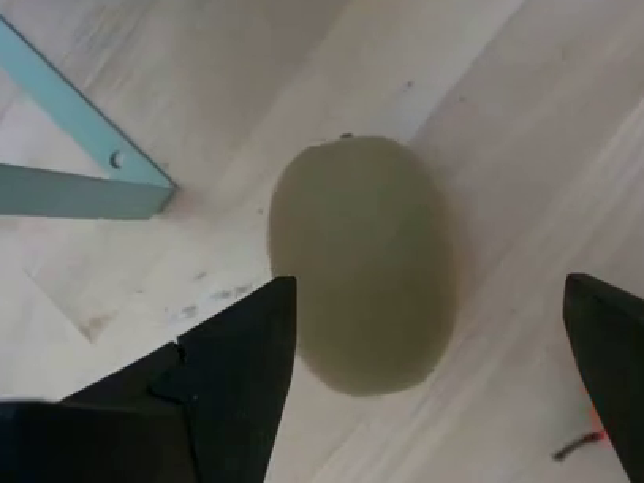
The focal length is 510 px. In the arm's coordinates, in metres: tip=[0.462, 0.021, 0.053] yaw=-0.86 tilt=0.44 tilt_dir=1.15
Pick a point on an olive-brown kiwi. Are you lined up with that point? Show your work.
Olive-brown kiwi: pixel (359, 262)
Going straight down, the gripper lands at: (445, 272)
Gap right in the image ≈ -0.024 m
Gap up in the image ≈ 0.004 m
Image right, in the arm's axes = (cos(yaw), sin(yaw)) = (cos(-0.86), sin(-0.86)) = (0.652, -0.758)
Image up, in the arm's axes = (-sin(yaw), cos(yaw)) = (0.758, 0.652)
Move = gap right × image right + gap up × image up = -0.024 × (0.652, -0.758) + 0.004 × (0.758, 0.652) = (-0.013, 0.021) m
Target = tip + move = (0.462, 0.021) + (-0.013, 0.021) = (0.449, 0.042) m
Distance to move = √((-0.013)² + 0.021²) = 0.025 m
Lined up (within 0.02 m)? 0.025 ≥ 0.02, so no
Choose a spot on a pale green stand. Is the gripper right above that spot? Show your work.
Pale green stand: pixel (13, 182)
Going straight down, the gripper lands at: (445, 272)
Gap right in the image ≈ -0.098 m
Gap up in the image ≈ 0.025 m
Image right, in the arm's axes = (cos(yaw), sin(yaw)) = (cos(-0.86), sin(-0.86)) = (0.652, -0.758)
Image up, in the arm's axes = (-sin(yaw), cos(yaw)) = (0.758, 0.652)
Move = gap right × image right + gap up × image up = -0.098 × (0.652, -0.758) + 0.025 × (0.758, 0.652) = (-0.045, 0.091) m
Target = tip + move = (0.462, 0.021) + (-0.045, 0.091) = (0.417, 0.112) m
Distance to move = √((-0.045)² + 0.091²) = 0.102 m
Lined up (within 0.02 m)? 0.102 ≥ 0.02, so no
